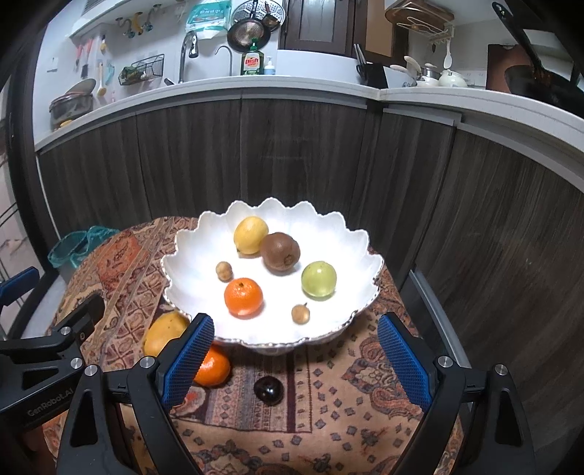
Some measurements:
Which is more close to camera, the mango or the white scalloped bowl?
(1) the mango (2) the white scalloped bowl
1
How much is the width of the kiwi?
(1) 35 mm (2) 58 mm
2
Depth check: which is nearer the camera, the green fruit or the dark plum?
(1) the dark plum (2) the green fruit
1
